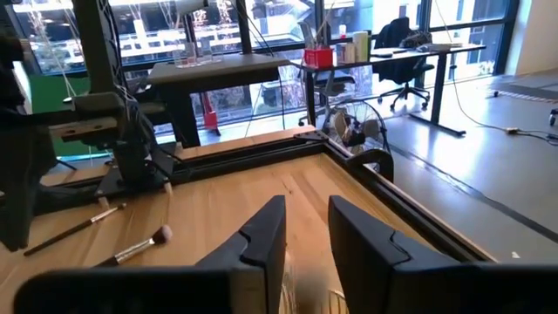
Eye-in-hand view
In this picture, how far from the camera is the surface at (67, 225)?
43.3cm.
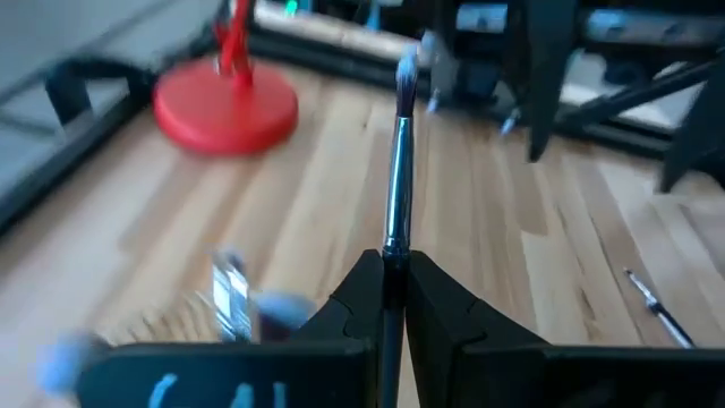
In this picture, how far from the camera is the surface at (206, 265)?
28.0cm.
